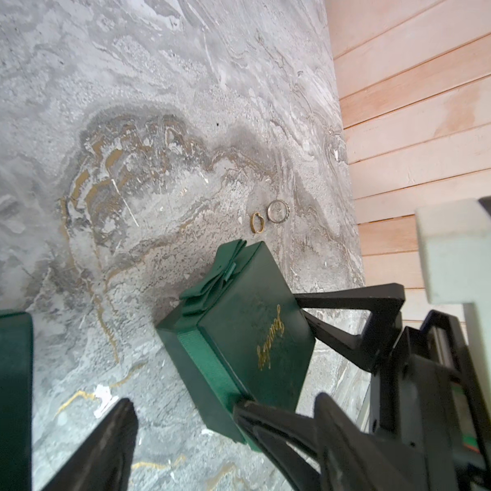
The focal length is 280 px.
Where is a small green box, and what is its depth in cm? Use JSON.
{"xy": [235, 334], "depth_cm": 14.7}
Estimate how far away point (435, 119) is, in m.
0.471
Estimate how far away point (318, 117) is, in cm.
40.4
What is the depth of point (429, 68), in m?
0.461
